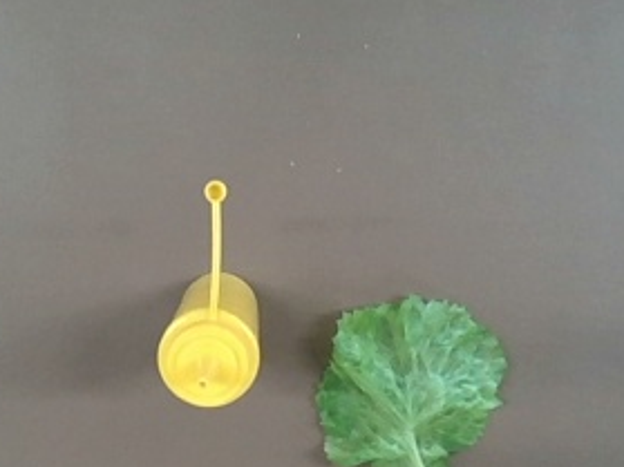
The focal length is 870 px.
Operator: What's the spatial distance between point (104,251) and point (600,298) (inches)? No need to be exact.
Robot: 12 inches
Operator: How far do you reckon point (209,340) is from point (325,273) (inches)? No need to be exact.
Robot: 6 inches
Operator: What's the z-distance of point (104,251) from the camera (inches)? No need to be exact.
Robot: 21 inches
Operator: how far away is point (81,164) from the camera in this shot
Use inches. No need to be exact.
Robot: 21 inches
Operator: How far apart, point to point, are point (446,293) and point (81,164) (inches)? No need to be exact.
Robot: 9 inches
